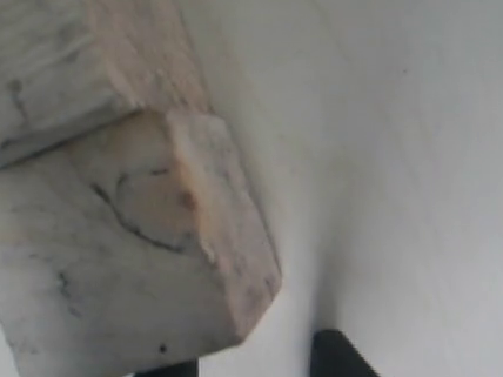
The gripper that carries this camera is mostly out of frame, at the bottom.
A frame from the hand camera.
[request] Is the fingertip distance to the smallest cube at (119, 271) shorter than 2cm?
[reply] No
